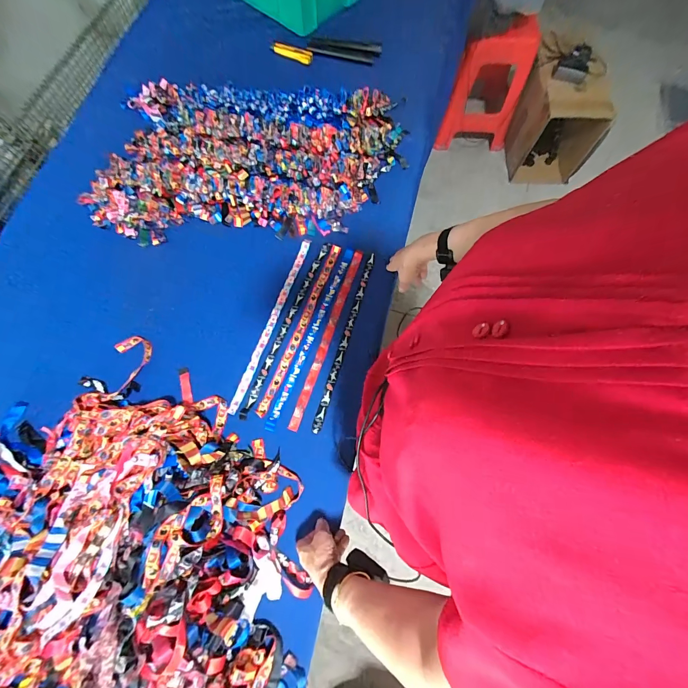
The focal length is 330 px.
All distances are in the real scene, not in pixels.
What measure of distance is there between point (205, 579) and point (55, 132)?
1724mm

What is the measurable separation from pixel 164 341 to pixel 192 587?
489 millimetres

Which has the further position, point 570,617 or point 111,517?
point 111,517

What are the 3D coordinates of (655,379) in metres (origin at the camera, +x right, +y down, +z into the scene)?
(0.137, 0.016, 0.145)

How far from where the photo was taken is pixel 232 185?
85.8cm

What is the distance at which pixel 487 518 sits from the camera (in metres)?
0.182

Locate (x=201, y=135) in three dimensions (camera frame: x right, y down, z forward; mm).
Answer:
(-393, -575, 910)

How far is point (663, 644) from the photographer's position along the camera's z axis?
128mm

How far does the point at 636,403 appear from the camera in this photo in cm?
14.8

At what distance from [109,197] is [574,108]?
2053 mm

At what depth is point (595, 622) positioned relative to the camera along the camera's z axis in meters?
0.145

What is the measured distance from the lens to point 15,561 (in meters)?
0.558

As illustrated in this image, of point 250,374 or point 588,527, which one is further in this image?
point 250,374

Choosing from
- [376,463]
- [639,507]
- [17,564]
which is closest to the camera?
[639,507]

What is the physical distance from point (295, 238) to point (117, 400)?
54.5 cm

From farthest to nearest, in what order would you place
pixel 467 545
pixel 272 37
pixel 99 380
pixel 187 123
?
pixel 272 37 > pixel 187 123 > pixel 99 380 > pixel 467 545

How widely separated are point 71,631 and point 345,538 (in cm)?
47.6

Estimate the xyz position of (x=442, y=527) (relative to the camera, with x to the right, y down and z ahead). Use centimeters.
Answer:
(6.2, 11.6, 20.9)

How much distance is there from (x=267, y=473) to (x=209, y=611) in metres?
0.230

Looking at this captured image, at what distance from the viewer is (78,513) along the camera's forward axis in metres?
0.585

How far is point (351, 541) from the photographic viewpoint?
62.2 cm

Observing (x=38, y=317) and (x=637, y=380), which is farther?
(x=38, y=317)

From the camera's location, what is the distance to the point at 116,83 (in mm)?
914
